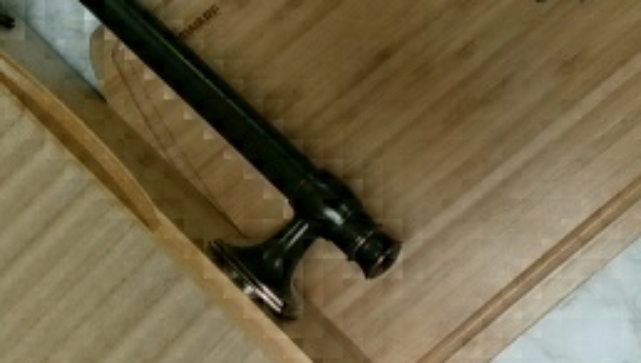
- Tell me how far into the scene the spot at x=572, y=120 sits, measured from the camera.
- Estimated at 41.3 cm.
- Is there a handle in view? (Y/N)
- Y
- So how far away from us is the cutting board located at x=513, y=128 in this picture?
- Close to 41.9 cm.
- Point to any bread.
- I can't find the bread in this picture.
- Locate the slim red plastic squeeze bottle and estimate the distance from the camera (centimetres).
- I can't spot any slim red plastic squeeze bottle.
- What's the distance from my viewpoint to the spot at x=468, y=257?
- 42.0 cm or so.
